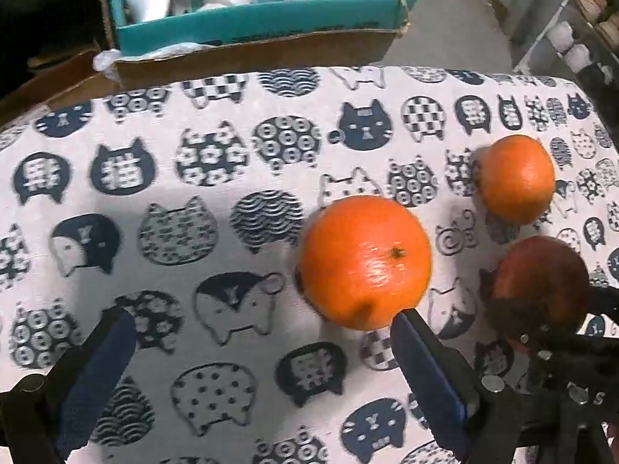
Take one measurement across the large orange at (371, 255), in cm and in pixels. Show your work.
Actual span ≈ 6.4 cm
Endpoints: (307, 301), (420, 222)
Span in the image = √((420 − 307)² + (301 − 222)²) = 138 px
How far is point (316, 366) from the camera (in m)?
0.17
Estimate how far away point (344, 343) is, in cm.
17.4
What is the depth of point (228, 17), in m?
0.28
